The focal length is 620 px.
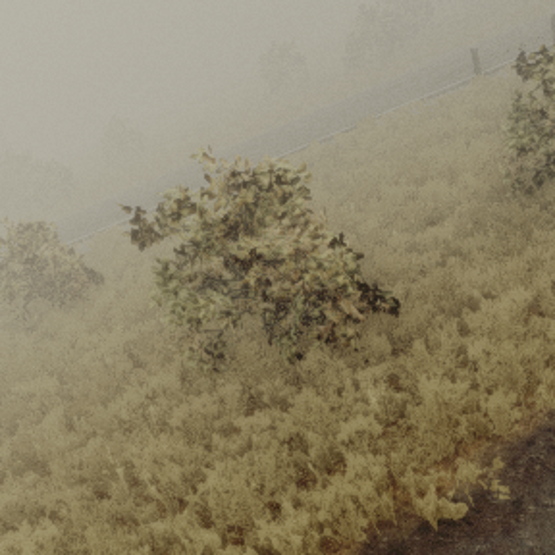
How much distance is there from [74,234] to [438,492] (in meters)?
19.3

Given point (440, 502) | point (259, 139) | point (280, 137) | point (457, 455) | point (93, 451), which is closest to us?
point (440, 502)

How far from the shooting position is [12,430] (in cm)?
905

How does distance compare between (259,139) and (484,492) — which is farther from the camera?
(259,139)

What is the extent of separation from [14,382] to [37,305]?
12.7ft

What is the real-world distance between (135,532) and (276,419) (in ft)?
6.87

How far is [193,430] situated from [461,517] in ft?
10.4

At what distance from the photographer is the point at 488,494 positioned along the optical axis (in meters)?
5.56

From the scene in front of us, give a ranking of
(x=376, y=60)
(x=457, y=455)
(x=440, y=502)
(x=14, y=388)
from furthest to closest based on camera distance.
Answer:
1. (x=376, y=60)
2. (x=14, y=388)
3. (x=457, y=455)
4. (x=440, y=502)

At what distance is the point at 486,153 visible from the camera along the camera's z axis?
12.9 metres

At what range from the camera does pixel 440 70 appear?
25.5m

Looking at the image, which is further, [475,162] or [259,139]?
[259,139]

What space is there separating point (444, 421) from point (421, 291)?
8.51ft

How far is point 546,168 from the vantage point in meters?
10.5

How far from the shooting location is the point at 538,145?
10.4 m

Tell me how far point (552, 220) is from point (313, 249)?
4239mm

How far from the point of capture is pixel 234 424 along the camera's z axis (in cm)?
700

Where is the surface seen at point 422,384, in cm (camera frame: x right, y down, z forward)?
(151, 120, 694)

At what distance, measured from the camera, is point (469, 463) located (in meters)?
5.70

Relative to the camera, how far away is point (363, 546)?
534 centimetres

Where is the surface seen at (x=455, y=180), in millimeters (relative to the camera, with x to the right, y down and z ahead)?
(3180, -1711, 12612)

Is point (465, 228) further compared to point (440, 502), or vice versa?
point (465, 228)
